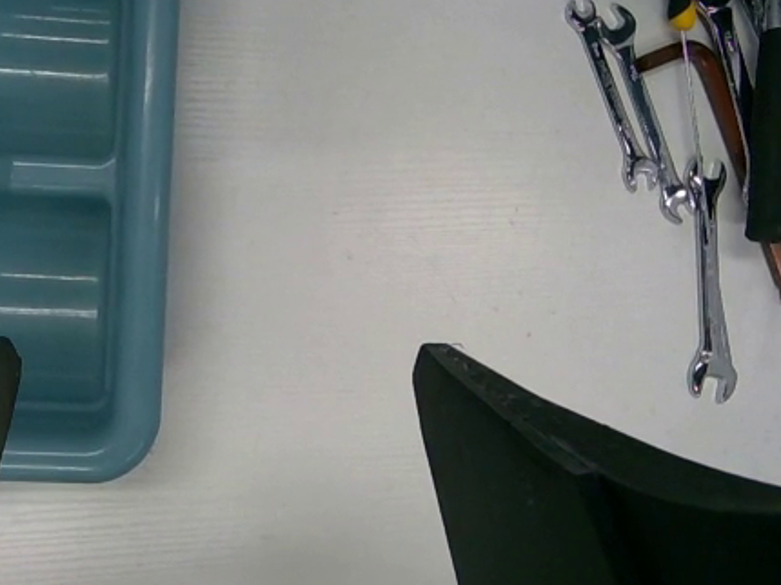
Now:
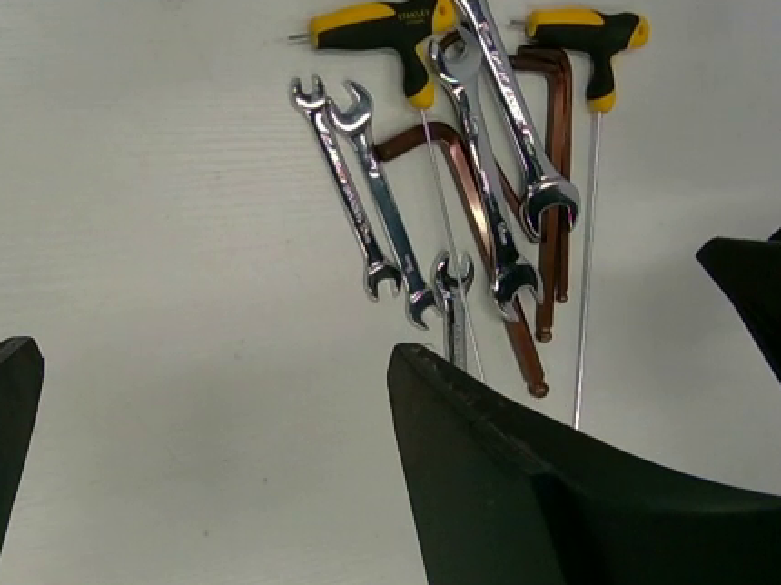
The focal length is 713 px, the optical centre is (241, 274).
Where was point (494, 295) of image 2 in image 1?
[745, 198]
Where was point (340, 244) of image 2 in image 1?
[603, 138]
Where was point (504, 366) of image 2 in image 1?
[755, 268]
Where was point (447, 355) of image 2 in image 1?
[699, 248]
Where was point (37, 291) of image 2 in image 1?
[362, 146]
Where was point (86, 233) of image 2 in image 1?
[401, 106]
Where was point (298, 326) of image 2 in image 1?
[565, 203]
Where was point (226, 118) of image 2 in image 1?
[513, 28]
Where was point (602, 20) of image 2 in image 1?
out of view
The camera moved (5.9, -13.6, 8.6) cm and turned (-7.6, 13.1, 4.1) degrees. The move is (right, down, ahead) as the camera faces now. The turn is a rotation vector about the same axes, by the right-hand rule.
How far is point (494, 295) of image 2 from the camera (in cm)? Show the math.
Same point in image 1: (745, 198)
Lens distortion: small
Corrected for the turn = (745, 198) rotated by (7.6, -13.1, -4.1) degrees = (531, 88)
Shift in y = 88 − 295 = -207 px
Pixels from centre = 88 − 274 = -186 px
Depth = (focal length × move down − pixels from centre × move ahead) / shift = (713 × (-13.6) − (-186) × 8.6) / (-207) = (-9696.8 − (-1599.6)) / (-207) = -8097.2 / (-207) = 39.1 cm
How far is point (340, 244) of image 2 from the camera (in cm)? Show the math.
Same point in image 1: (603, 138)
Lens distortion: small
Corrected for the turn = (603, 138) rotated by (7.6, -13.1, -4.1) degrees = (412, 33)
Shift in y = 33 − 244 = -211 px
Pixels from centre = 33 − 274 = -241 px
Depth = (focal length × move down − pixels from centre × move ahead) / shift = (713 × (-13.6) − (-241) × 8.6) / (-211) = (-9696.8 − (-2072.6)) / (-211) = -7624.2 / (-211) = 36.1 cm
